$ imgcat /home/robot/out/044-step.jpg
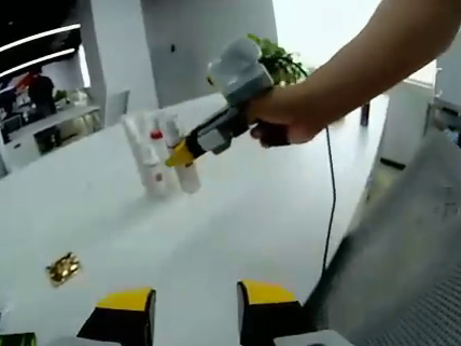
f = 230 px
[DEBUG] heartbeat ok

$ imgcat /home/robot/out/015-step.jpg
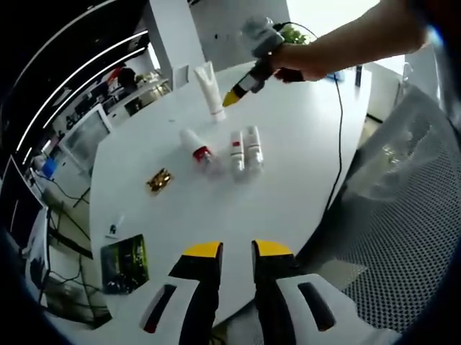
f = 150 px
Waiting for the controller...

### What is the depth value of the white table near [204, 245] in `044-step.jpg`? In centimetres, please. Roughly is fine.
About 34 cm from the camera.

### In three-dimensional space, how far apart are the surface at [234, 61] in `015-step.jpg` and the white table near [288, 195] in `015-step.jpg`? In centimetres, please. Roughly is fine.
I'd say 331 cm.

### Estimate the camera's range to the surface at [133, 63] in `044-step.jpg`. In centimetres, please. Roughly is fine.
Roughly 252 cm.

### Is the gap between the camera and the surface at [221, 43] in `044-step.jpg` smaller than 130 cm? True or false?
false

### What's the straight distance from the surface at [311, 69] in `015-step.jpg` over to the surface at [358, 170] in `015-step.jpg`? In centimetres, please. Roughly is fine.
~21 cm

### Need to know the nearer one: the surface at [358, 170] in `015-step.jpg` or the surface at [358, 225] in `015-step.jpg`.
The closer one is the surface at [358, 225] in `015-step.jpg`.

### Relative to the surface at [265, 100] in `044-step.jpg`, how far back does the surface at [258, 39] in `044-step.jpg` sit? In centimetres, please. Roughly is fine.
Looks like 78 cm.

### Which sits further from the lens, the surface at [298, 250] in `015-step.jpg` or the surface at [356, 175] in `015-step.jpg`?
The surface at [356, 175] in `015-step.jpg` is more distant.

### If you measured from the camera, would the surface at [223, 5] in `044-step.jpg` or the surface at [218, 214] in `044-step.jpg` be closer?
I'd say the surface at [218, 214] in `044-step.jpg`.

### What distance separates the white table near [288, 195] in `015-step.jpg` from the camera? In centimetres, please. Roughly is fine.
I'd say 24 cm.

